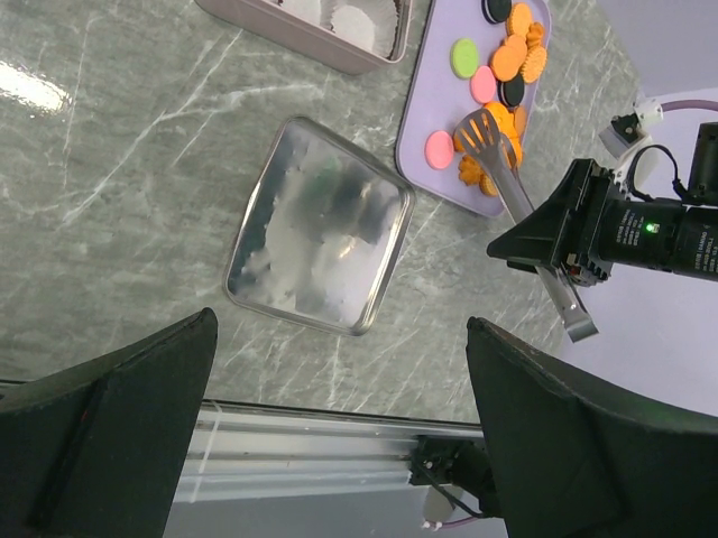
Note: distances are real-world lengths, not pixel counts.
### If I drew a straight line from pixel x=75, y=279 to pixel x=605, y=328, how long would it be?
Around 89.9 centimeters, point to point.

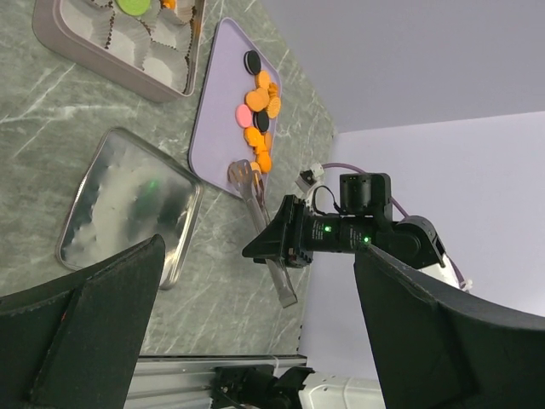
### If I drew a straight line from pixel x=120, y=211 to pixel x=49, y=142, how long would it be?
Around 11.6 centimeters, point to point.

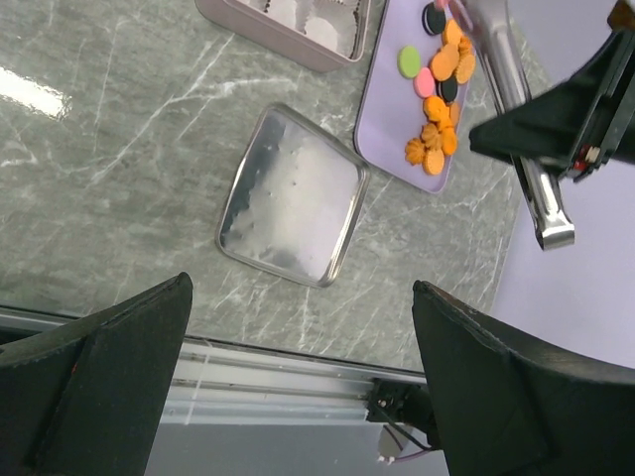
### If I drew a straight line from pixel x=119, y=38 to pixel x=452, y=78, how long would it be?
Around 49.5 centimeters, point to point.

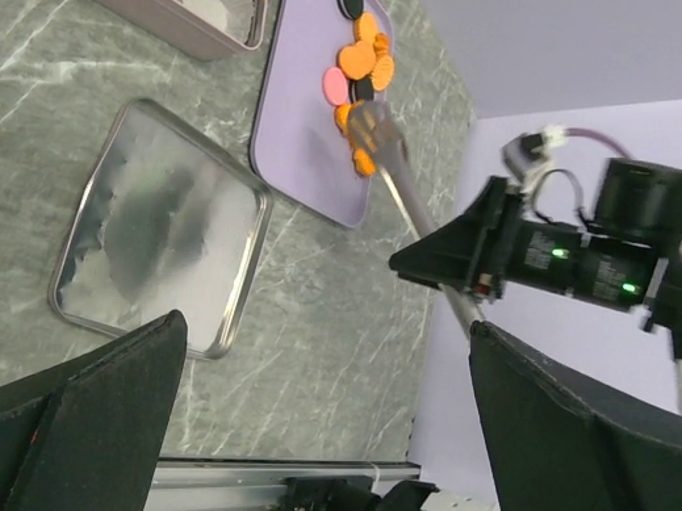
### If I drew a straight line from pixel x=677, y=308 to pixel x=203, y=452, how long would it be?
Around 42.6 centimeters, point to point.

